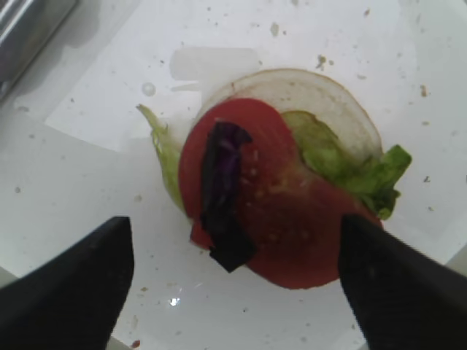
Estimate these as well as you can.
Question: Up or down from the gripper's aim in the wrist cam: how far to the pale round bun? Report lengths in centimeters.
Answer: up: 3.5 centimetres

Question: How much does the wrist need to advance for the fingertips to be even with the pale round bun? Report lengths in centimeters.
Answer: approx. 4.1 centimetres

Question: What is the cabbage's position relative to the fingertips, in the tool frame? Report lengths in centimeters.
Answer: left: 0.5 centimetres; up: 1.1 centimetres; forward: 1.5 centimetres

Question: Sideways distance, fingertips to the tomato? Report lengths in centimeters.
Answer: right: 1.5 centimetres

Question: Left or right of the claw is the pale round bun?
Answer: right

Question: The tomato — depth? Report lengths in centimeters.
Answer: approx. 14.2 centimetres

